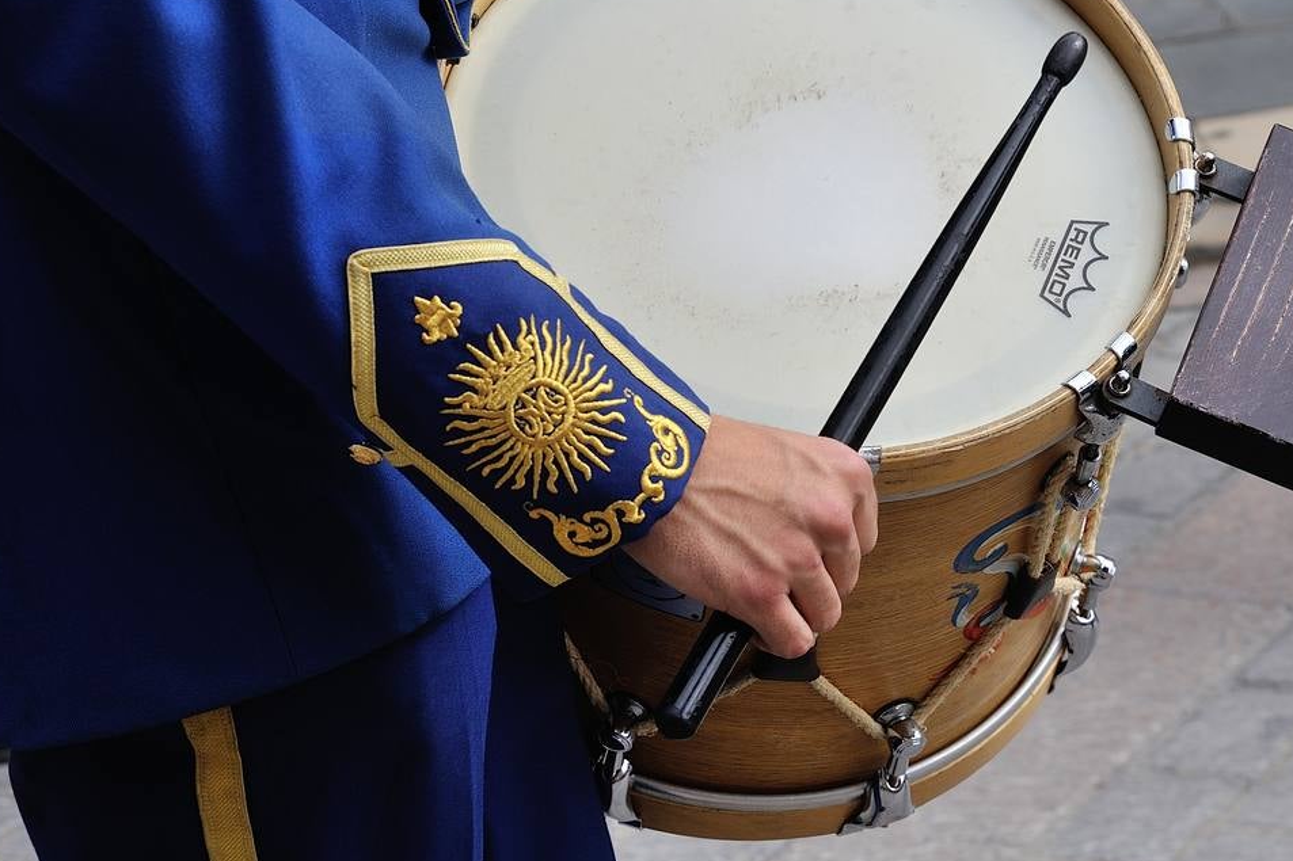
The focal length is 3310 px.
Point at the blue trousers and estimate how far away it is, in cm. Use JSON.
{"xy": [346, 806], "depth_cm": 160.1}
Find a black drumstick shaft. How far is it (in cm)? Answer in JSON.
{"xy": [882, 368], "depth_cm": 155.9}
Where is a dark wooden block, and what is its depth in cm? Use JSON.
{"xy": [1289, 311], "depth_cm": 165.2}
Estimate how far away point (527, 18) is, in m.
1.719
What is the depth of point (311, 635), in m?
1.548
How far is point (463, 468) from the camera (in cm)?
145.2
